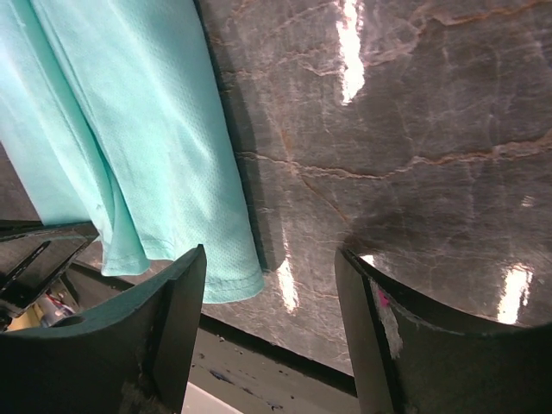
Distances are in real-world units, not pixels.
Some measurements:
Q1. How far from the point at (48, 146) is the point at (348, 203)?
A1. 8.1 inches

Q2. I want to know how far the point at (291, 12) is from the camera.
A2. 4.3 inches

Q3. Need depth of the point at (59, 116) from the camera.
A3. 7.2 inches

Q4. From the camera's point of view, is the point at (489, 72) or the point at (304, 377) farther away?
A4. The point at (304, 377)

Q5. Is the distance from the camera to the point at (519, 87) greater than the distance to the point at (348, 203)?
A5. No

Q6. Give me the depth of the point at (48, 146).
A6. 8.8 inches

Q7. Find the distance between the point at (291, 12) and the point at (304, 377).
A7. 8.7 inches

